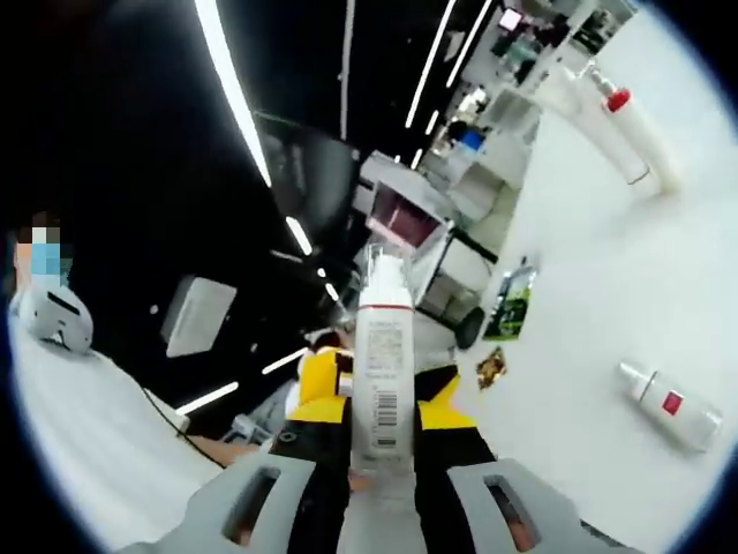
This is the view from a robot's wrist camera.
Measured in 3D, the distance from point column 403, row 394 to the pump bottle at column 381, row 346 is 2.3 cm.
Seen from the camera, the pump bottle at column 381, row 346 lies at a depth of 10.4 cm.
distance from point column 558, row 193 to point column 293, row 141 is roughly 65.4 cm
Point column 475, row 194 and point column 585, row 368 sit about 346.5 cm from each other.
